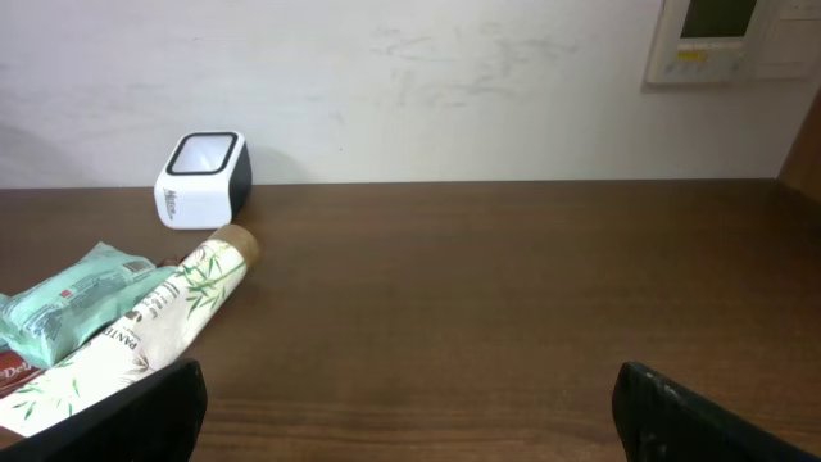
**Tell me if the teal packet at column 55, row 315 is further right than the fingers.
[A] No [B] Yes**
A

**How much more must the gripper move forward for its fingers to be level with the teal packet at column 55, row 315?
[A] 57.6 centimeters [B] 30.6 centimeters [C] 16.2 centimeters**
C

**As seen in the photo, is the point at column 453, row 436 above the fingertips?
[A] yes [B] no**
B

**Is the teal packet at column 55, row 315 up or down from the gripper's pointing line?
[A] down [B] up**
A

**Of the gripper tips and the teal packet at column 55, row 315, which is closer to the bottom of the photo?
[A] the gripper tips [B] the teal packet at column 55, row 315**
A

